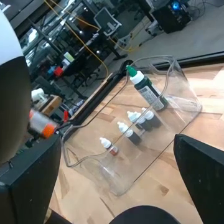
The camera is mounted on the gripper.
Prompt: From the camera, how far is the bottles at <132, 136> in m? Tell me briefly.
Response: The bottles at <132, 136> has a depth from the camera of 0.35 m.

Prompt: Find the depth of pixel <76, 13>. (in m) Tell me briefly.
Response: In this image, the depth of pixel <76, 13> is roughly 4.40 m.

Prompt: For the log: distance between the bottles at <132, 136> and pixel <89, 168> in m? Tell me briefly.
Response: The Euclidean distance from the bottles at <132, 136> to pixel <89, 168> measures 0.09 m.

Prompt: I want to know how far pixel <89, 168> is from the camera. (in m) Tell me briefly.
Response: The distance between the lens and pixel <89, 168> is 0.34 m.

